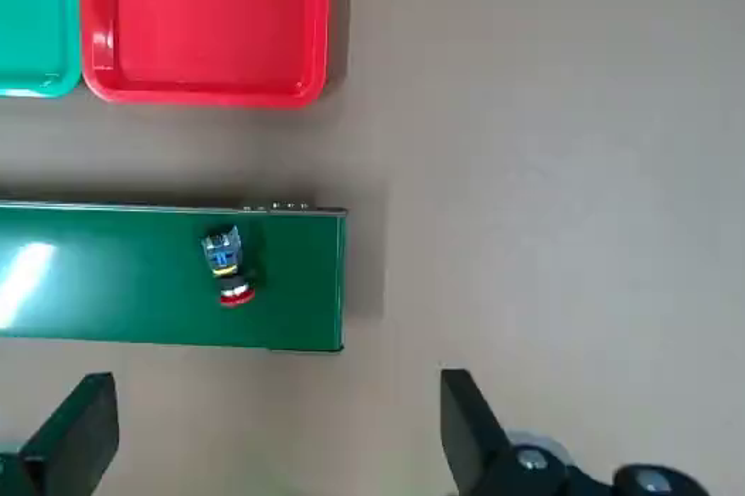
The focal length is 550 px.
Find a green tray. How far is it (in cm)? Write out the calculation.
Position in the image: (4, 269)
Edges: (98, 339), (102, 206)
Apparent size = sqrt((102 - 98)**2 + (339 - 206)**2) = 133 px
True size ~ 14.9 cm
Depth = focal length * true size / apparent size = 550 * 14.9 / 133 = 61.6 cm
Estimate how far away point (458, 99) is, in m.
0.612
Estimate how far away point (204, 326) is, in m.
0.593
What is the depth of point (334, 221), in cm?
57.0
